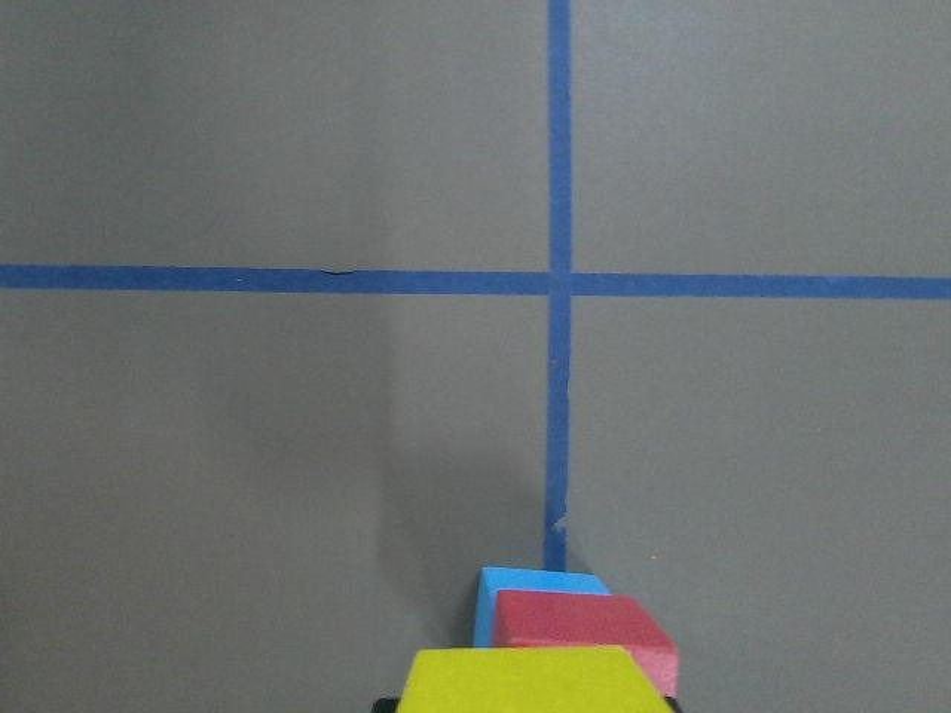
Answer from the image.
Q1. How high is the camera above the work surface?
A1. approximately 28.6 cm

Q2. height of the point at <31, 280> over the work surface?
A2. approximately 0.0 cm

